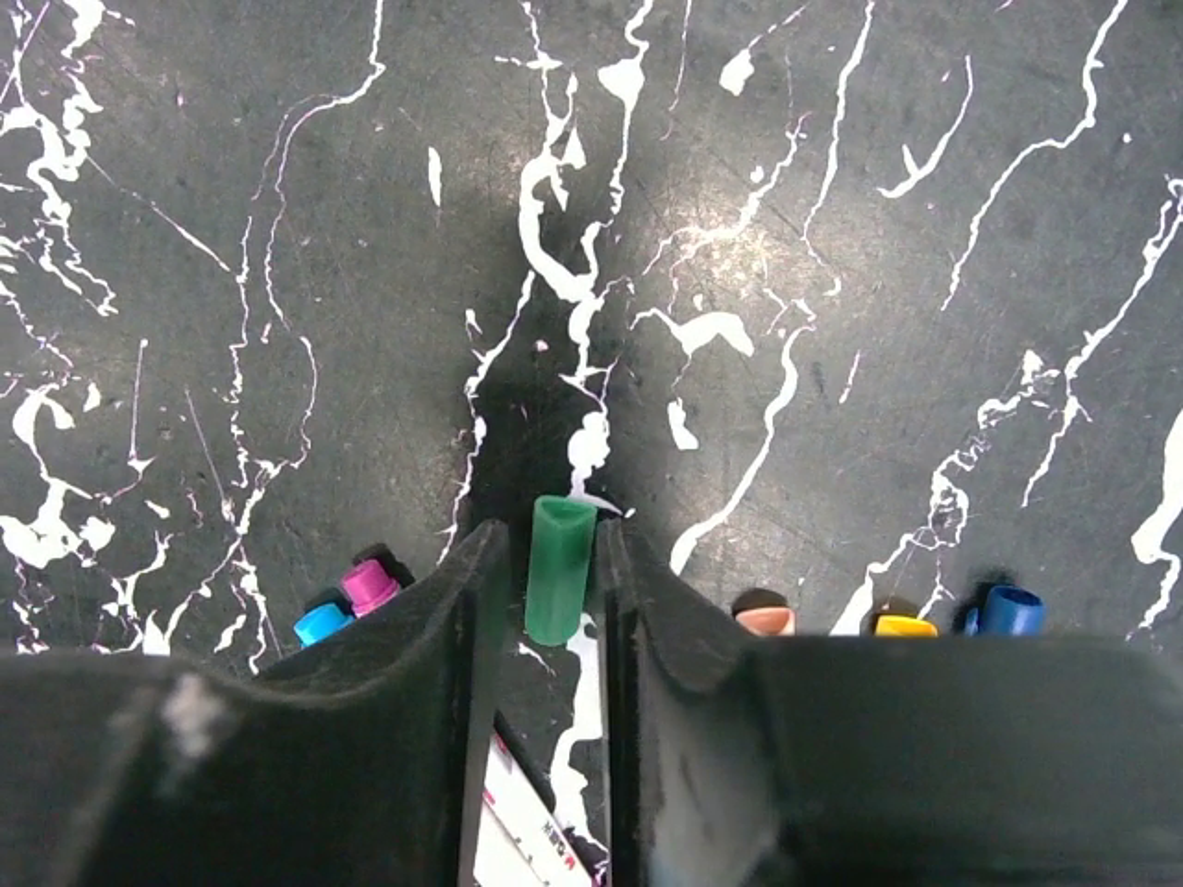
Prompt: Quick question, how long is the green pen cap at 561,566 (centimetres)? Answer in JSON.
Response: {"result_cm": 3.2}

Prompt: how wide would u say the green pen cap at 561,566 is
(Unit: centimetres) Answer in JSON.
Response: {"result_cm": 1.2}

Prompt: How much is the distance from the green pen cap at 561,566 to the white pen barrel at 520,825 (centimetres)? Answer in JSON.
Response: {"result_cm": 6.8}

